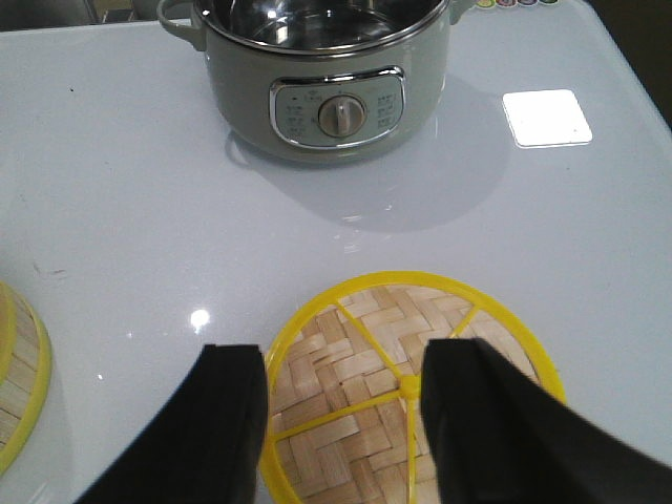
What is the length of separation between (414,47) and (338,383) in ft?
0.926

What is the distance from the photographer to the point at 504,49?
643mm

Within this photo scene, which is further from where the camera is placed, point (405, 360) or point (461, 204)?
point (461, 204)

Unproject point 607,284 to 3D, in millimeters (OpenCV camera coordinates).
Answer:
(235, 38, 446)

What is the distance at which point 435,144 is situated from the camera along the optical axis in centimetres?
55.2

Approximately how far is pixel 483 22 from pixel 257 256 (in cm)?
44.7

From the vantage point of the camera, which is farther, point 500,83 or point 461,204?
point 500,83

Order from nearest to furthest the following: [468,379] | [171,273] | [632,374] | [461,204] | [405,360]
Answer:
[468,379] → [405,360] → [632,374] → [171,273] → [461,204]

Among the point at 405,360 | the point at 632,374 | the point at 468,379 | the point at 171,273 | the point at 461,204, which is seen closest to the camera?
the point at 468,379

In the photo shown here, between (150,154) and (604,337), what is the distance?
0.468 metres

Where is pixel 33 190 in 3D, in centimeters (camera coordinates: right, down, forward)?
(-30.6, -5.0, 53.2)

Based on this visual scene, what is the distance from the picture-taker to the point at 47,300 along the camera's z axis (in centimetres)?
45.5

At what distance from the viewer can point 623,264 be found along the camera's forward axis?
17.96 inches

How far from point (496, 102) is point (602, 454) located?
22.41 inches

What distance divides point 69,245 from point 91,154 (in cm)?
12.0

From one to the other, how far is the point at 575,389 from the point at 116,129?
0.522 meters

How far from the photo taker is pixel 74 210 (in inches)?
20.28

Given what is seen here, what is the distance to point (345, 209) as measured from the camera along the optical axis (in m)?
0.504

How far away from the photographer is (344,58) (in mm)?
418

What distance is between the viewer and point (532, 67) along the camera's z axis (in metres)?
0.620

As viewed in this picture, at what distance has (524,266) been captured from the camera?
460 millimetres

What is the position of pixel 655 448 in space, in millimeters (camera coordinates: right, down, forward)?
(228, 147, 367)

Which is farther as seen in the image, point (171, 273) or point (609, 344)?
point (171, 273)
